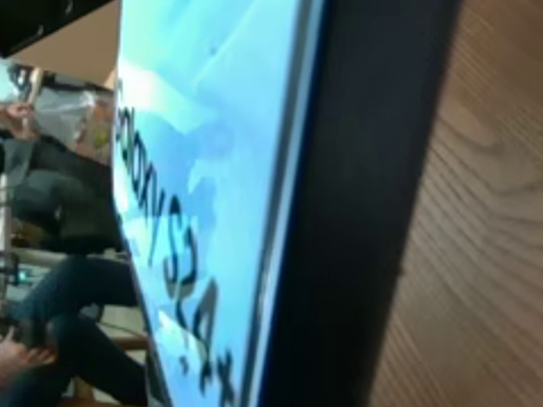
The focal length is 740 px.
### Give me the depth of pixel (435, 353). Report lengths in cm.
It's 41.2cm away.

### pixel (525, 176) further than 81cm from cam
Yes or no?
No.

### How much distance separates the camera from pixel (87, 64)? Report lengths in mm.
I'd estimate 792mm.

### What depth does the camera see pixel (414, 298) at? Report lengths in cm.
About 43.8cm.

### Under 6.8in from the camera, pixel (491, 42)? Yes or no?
No.

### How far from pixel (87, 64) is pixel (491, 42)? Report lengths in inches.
Looks like 19.3in.

